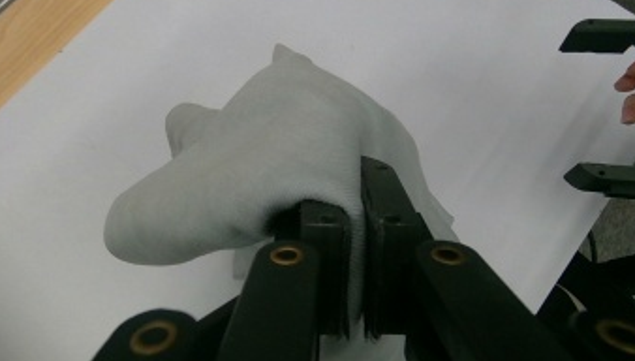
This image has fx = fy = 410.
The point at (583, 322) has a depth from the camera of 6.2 cm.
The camera is separated from the point at (14, 256) by 34.6 cm.
The distance separating the point at (583, 322) and the point at (617, 145) is roughly 41.1 cm.
